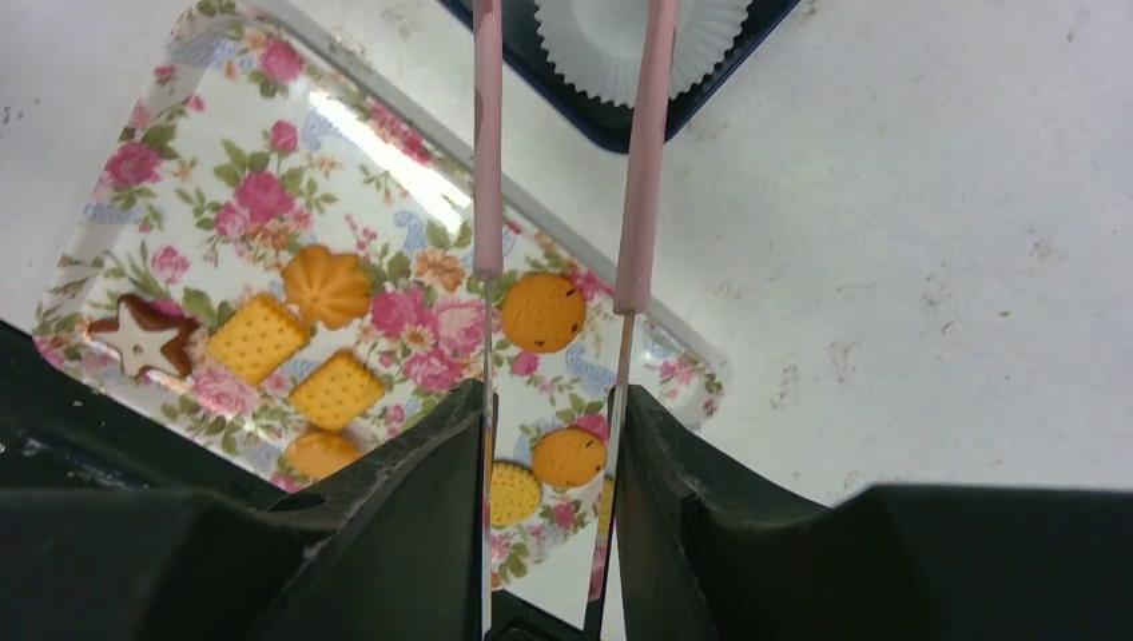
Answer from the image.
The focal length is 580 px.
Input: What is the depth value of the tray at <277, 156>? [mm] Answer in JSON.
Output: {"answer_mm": 255}
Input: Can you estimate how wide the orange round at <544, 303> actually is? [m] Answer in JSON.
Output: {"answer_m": 0.041}
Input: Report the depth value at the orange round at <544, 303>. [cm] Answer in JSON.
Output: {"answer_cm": 28.2}
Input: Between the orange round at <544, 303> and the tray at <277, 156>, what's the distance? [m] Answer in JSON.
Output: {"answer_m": 0.137}
